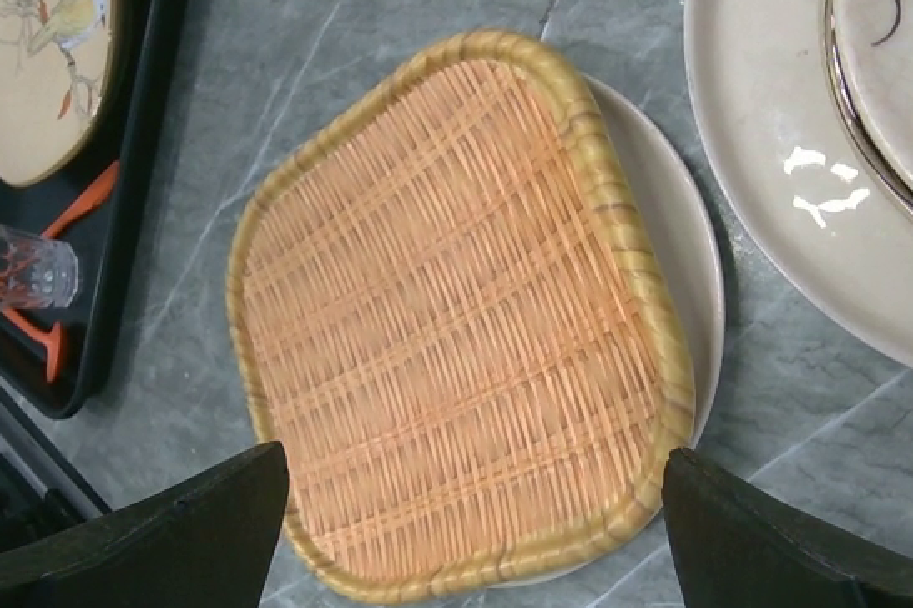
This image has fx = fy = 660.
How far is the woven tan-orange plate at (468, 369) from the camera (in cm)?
25.4
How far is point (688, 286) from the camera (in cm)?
22.0
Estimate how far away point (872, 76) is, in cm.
13.2
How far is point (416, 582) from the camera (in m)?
0.255
